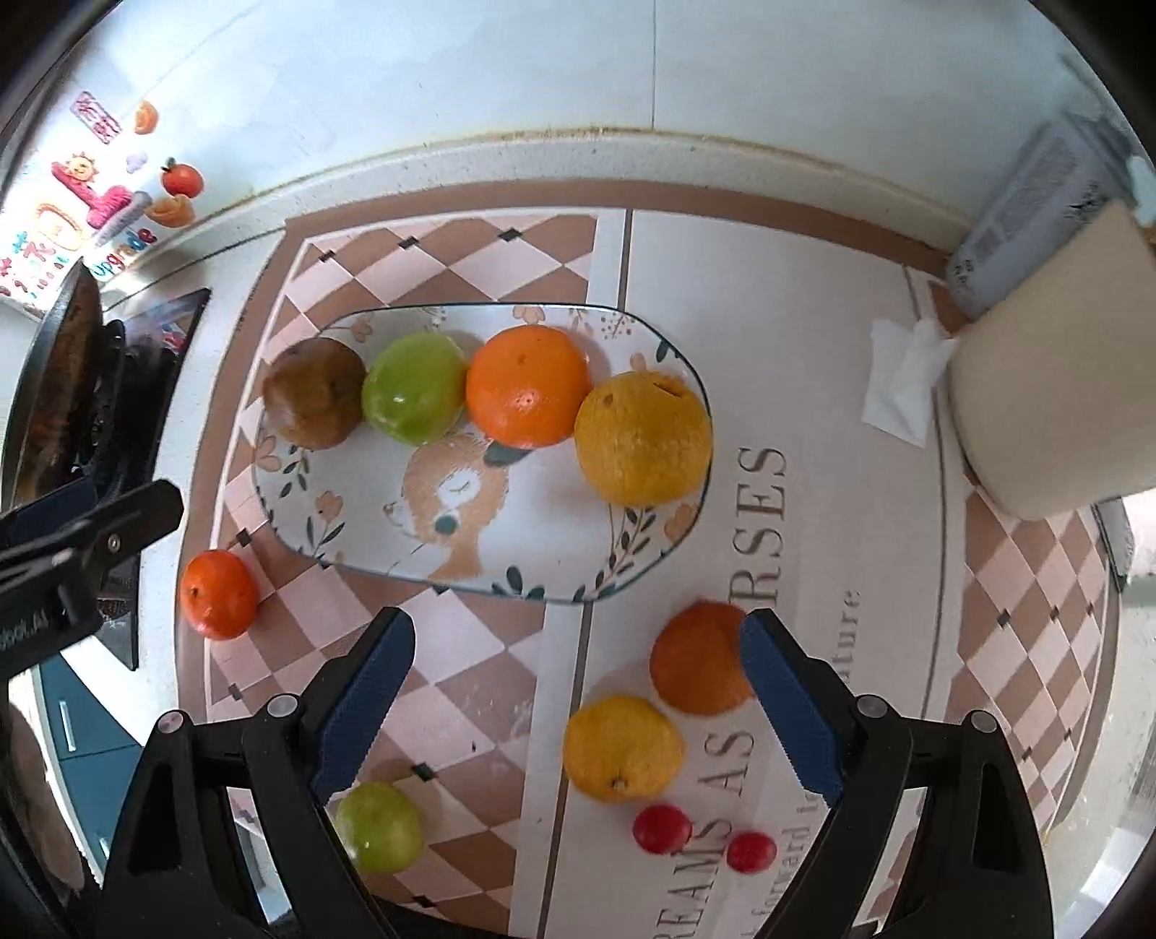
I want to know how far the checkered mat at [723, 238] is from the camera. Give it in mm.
265 mm

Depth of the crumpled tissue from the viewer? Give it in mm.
216 mm

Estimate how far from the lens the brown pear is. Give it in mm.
203 mm

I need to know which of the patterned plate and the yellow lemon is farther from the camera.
the patterned plate

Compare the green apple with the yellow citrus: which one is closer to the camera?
the yellow citrus

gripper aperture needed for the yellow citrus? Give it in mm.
59 mm

